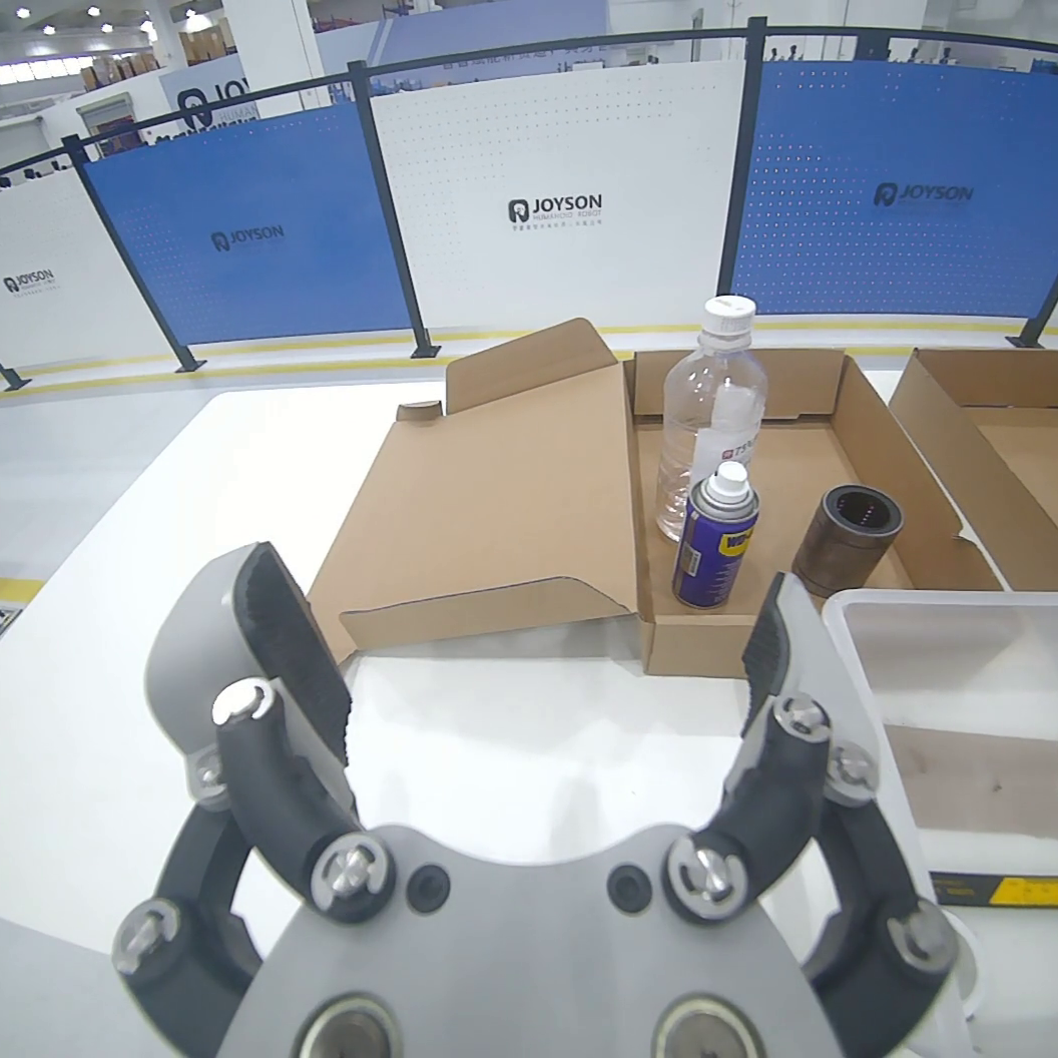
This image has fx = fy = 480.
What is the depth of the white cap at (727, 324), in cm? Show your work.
Real span ≈ 3.1 cm
Endpoints: (724, 345), (732, 295)
Span in the image = √((732 − 724)² + (345 − 295)²) = 51 px
Distance = focal length × real span ÷ span in the image = 480 × 3.1 ÷ 51 = 29.2 cm
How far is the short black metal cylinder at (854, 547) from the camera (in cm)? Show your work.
Real span ≈ 4.9 cm
Endpoints: (812, 520), (878, 563)
Span in the image = √((878 − 812)² + (563 − 520)²) = 79 px
Distance = focal length × real span ÷ span in the image = 480 × 4.9 ÷ 79 = 29.8 cm
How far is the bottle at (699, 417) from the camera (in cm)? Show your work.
Real span ≈ 6.2 cm
Endpoints: (664, 415), (760, 422)
Span in the image = √((760 − 664)² + (422 − 415)²) = 96 px
Distance = focal length × real span ÷ span in the image = 480 × 6.2 ÷ 96 = 31.0 cm
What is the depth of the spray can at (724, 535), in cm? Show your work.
Real span ≈ 4.1 cm
Endpoints: (684, 526), (749, 542)
Span in the image = √((749 − 684)² + (542 − 526)²) = 67 px
Distance = focal length × real span ÷ span in the image = 480 × 4.1 ÷ 67 = 29.4 cm
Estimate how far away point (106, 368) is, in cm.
295.4
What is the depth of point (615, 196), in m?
1.970
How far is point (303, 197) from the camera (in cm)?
211.8
